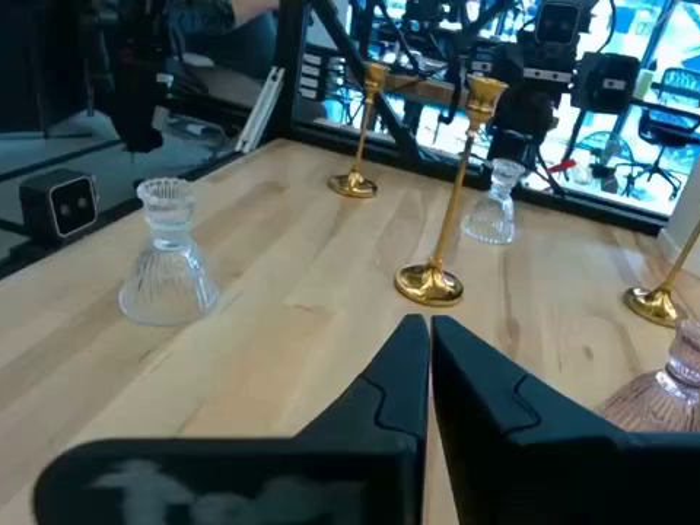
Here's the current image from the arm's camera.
| the spot at (550, 301) depth | 463 mm |
| the spot at (423, 190) to the spot at (244, 430) dist | 483 mm |
| closest to lens, the spot at (244, 430) or the spot at (239, 142) | the spot at (244, 430) |
| the spot at (550, 301) ↔ the spot at (484, 321) distance | 97 mm |
